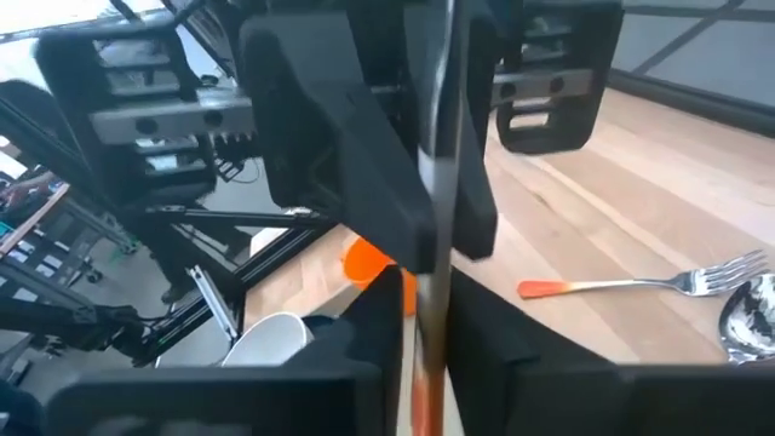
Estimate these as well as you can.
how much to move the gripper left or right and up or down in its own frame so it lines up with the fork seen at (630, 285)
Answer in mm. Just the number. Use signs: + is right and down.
(+216, +133)
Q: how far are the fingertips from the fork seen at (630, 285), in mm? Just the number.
339
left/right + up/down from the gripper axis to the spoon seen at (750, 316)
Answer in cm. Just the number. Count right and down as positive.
(+25.2, +11.1)
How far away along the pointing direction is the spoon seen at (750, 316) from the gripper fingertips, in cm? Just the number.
14.4
